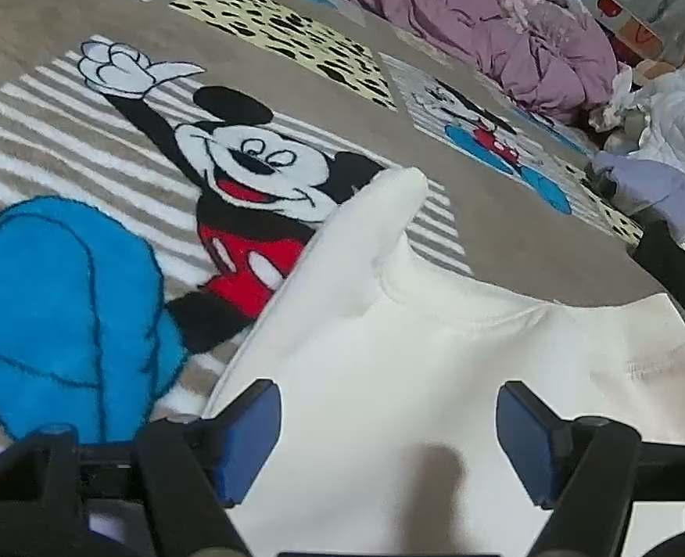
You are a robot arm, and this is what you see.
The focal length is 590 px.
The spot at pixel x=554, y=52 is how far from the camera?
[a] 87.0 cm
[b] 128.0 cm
b
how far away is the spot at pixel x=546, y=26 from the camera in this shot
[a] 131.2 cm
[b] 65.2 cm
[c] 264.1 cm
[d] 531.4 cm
a
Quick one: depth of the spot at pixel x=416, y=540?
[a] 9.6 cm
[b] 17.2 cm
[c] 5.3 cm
b
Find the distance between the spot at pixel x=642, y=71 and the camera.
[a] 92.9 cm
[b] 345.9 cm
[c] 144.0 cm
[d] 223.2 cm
c
